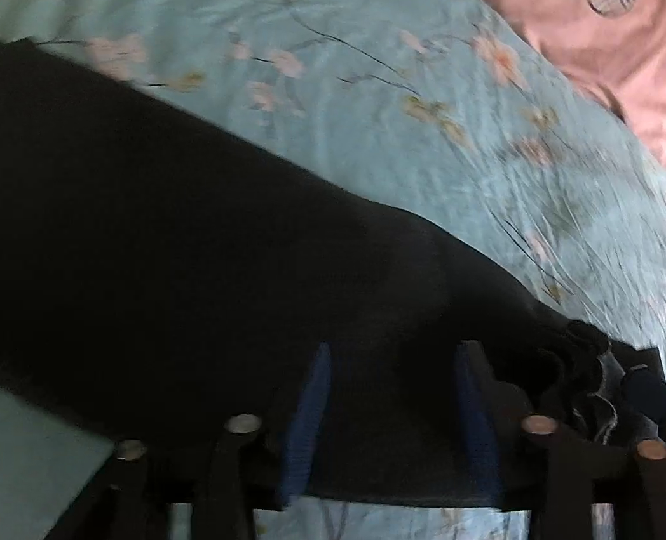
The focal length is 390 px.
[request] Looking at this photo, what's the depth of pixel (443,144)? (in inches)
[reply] That's 11.9 in.
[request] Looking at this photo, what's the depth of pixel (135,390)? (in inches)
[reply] That's 5.0 in.
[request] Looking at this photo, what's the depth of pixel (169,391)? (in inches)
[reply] That's 5.2 in.
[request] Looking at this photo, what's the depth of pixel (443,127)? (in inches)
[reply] That's 12.4 in.
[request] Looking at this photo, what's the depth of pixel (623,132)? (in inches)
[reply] That's 22.3 in.
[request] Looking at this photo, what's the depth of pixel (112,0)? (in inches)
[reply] That's 8.0 in.
